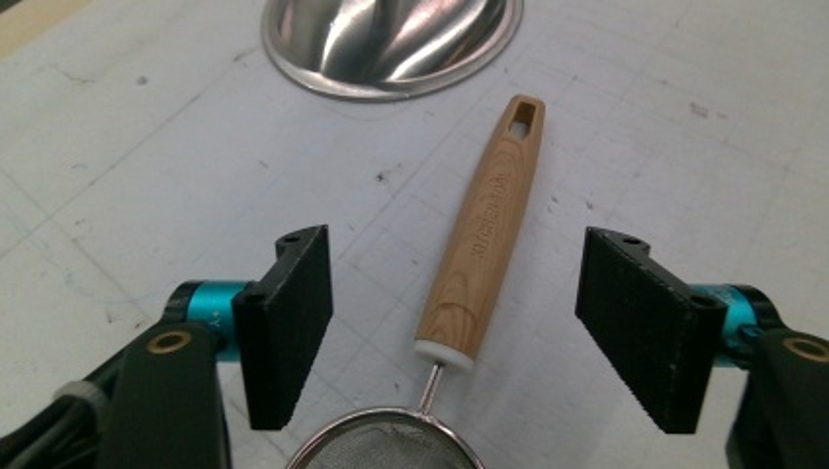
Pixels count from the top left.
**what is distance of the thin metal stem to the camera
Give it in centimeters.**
14.3

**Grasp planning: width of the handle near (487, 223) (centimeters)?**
2.3

